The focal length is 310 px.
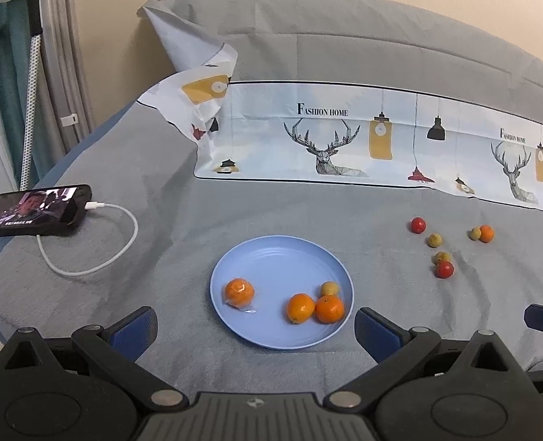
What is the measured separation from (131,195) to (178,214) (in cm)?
14.9

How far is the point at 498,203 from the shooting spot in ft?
2.106

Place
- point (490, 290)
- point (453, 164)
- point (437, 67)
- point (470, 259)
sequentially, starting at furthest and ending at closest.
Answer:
point (453, 164) → point (437, 67) → point (470, 259) → point (490, 290)

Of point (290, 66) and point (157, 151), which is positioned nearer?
point (157, 151)

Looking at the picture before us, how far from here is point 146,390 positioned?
0.192ft

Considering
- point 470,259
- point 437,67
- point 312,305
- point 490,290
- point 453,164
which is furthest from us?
point 453,164

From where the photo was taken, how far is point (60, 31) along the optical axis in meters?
0.626

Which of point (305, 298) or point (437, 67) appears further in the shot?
point (437, 67)

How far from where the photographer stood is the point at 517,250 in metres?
0.504

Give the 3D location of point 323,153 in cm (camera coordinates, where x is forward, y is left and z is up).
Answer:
(74.0, -13.0, 16.7)

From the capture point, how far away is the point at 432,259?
49.1 cm

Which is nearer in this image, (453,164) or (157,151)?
(157,151)

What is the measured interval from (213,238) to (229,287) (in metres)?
0.137

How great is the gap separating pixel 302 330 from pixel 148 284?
8.66 inches

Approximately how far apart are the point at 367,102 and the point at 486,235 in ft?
1.389

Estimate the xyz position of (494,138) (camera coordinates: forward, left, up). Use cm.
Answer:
(69.0, -65.3, 24.9)

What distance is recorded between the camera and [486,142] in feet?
2.291

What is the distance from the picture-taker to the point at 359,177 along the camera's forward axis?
685mm

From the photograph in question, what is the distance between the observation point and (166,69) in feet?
2.698

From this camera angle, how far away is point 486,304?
0.402 meters

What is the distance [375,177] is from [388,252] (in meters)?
0.250

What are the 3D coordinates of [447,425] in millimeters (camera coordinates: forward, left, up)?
(44, -37, -41)

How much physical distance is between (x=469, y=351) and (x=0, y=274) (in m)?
0.350
